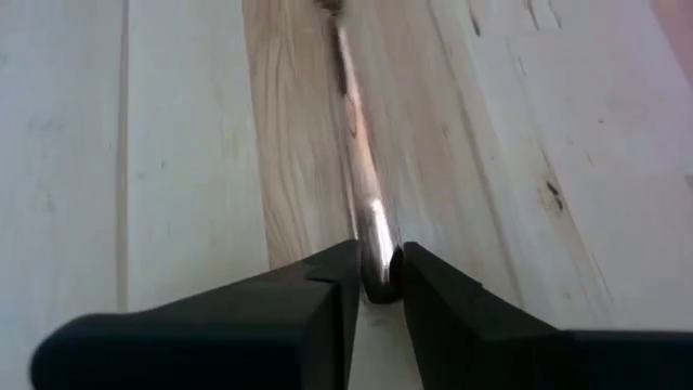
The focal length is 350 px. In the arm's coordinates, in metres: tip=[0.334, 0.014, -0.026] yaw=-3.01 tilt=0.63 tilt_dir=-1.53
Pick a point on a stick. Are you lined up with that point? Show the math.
Stick: pixel (357, 163)
Going straight down, the gripper lands at: (380, 256)
Gap right in the picture ≈ -0.009 m
Gap up in the picture ≈ 0.026 m
Picture right, in the arm's axes = (cos(yaw), sin(yaw)) = (cos(-3.01), sin(-3.01)) = (-0.991, -0.131)
Picture up, in the arm's axes = (-sin(yaw), cos(yaw)) = (0.131, -0.991)
Move = gap right · picture right + gap up · picture up = -0.009 · (-0.991, -0.131) + 0.026 · (0.131, -0.991) = (0.012, -0.025) m
Goal = tip + move = (0.334, 0.014) + (0.012, -0.025) = (0.346, -0.011) m
Distance to move = √(0.012² + (-0.025)²) = 0.028 m
Lined up (within 0.02 m)? 0.028 ≥ 0.02, so no
